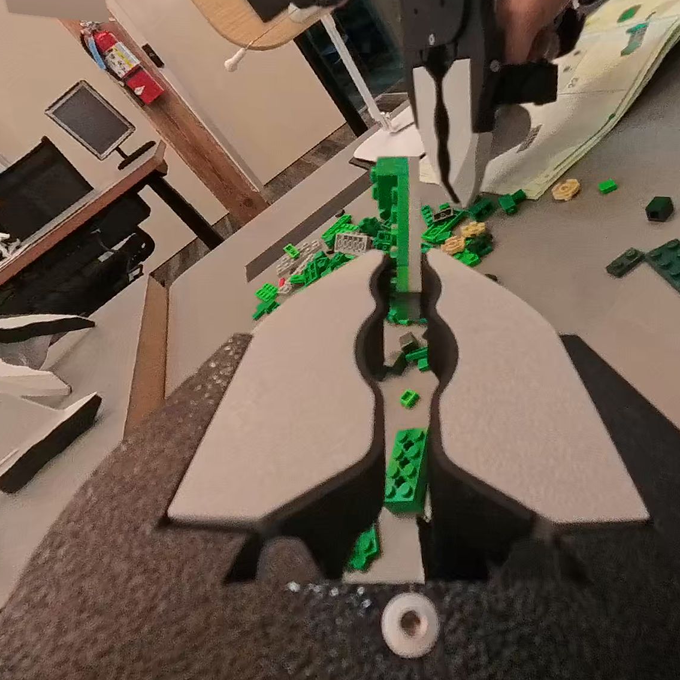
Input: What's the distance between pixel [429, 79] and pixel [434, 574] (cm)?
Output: Measured in 3D, the distance from pixel [429, 79] to pixel [434, 574] is 27.4 centimetres.
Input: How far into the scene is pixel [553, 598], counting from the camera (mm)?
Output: The distance from the camera to pixel [553, 598] is 52 millimetres.
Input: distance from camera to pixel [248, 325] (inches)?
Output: From the lens, pixel [248, 325] is about 16.4 inches away.
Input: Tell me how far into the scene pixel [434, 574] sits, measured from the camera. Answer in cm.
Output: The camera sees pixel [434, 574] at a depth of 17.1 centimetres.
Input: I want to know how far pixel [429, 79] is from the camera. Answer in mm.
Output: Pixel [429, 79] sits 288 millimetres from the camera.
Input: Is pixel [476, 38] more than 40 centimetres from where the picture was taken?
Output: no
